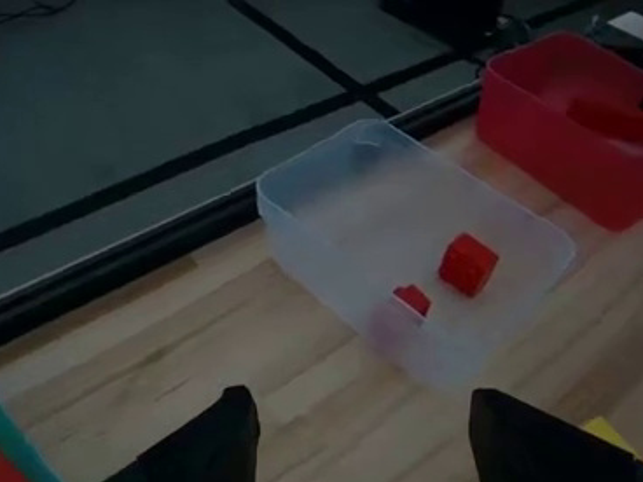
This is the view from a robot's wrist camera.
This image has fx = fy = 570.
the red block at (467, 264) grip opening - 3.5 cm
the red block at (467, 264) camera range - 39.4 cm
